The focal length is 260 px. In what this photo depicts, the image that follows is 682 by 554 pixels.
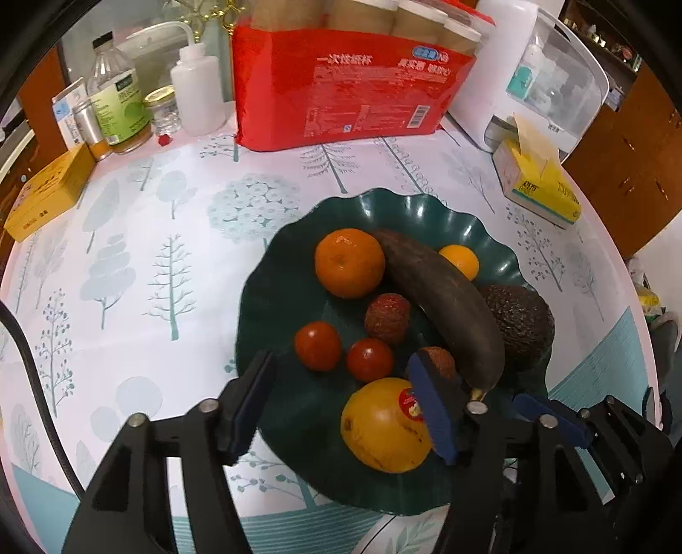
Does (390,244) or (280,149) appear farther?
(280,149)

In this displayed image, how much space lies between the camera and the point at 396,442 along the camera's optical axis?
0.10 m

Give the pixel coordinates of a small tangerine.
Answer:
(459, 261)

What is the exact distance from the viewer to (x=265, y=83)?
0.558 ft

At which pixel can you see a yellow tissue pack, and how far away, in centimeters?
(541,188), 24.7 centimeters

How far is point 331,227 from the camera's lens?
196mm

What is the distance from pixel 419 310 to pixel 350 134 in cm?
22.4

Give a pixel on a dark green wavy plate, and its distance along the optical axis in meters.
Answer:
(426, 213), 0.213 meters

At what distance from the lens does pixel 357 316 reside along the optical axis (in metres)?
0.18

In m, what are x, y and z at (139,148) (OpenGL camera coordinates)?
(-0.283, 0.199, -0.250)

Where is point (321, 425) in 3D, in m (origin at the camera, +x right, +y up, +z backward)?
(-0.011, -0.081, -0.141)

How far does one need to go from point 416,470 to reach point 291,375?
0.10 m

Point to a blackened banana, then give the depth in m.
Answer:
(443, 303), 0.146 m

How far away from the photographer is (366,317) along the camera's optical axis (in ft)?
0.53

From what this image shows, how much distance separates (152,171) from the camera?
0.23m

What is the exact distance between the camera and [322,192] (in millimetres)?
237

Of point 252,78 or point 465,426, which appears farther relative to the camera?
point 252,78

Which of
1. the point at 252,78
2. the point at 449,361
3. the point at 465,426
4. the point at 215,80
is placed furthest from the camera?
the point at 215,80

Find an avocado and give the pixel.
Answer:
(522,324)

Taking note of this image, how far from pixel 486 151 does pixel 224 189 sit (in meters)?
0.39

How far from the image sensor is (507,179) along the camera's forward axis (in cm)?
28.0

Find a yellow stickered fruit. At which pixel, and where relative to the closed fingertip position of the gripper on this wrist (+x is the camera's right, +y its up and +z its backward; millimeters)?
(384, 426), offset (21, -29, 23)

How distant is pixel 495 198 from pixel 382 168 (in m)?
0.15
